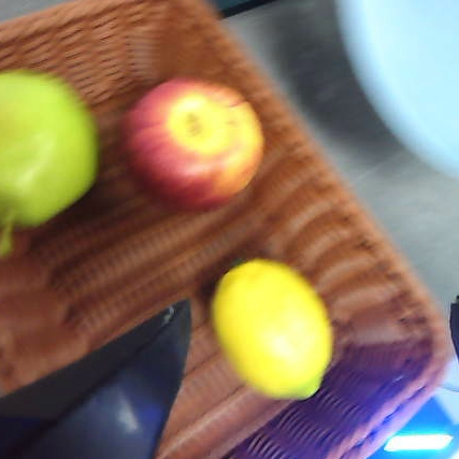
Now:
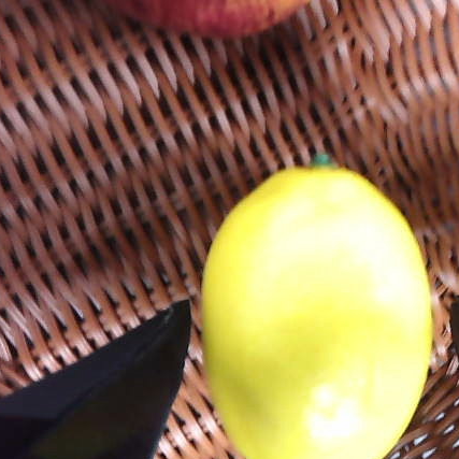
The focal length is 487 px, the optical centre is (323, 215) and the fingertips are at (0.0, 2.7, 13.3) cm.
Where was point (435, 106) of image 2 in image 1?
[300, 229]
